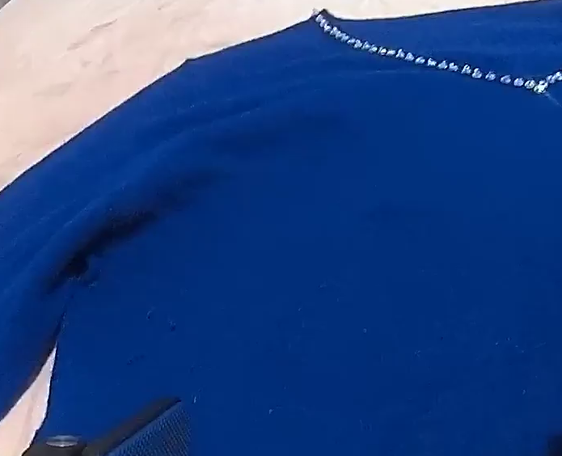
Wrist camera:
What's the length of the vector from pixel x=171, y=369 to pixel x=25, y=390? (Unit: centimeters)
6.4
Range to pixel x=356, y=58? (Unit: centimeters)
33.5
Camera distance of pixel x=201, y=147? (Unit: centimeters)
28.4
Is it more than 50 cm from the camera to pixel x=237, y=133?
Nope
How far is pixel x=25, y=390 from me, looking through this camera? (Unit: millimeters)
214
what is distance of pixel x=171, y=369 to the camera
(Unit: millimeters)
204
